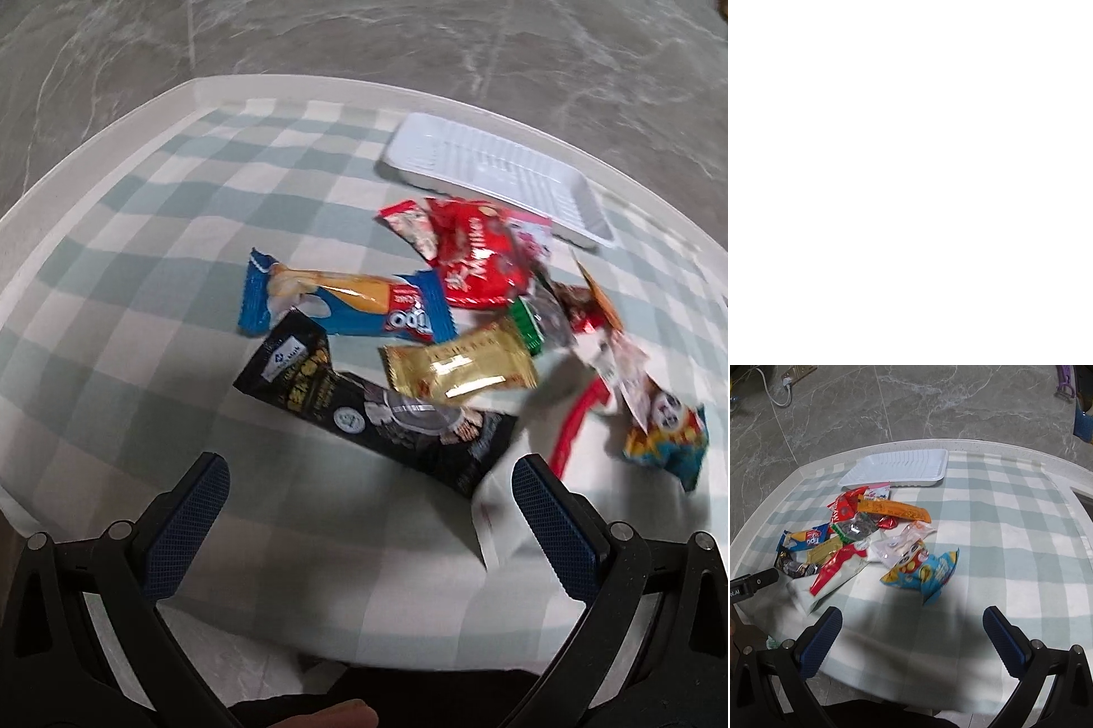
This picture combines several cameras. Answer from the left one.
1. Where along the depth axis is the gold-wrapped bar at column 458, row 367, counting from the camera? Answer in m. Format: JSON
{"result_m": 0.200}
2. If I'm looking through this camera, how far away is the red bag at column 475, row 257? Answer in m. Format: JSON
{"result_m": 0.230}
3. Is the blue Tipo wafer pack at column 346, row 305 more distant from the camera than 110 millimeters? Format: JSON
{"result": true}
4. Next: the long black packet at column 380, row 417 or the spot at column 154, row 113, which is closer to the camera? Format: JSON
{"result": "long black packet at column 380, row 417"}
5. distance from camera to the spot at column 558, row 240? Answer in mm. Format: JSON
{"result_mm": 311}
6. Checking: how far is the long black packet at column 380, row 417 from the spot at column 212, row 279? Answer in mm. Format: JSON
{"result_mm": 143}
